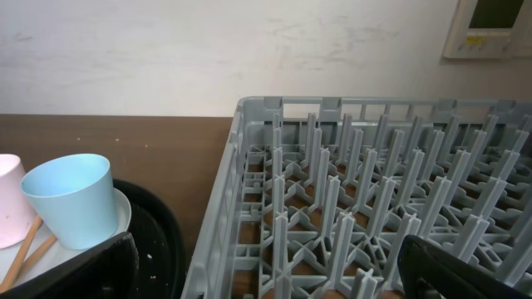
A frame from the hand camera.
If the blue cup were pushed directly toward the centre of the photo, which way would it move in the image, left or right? right
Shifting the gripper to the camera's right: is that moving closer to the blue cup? no
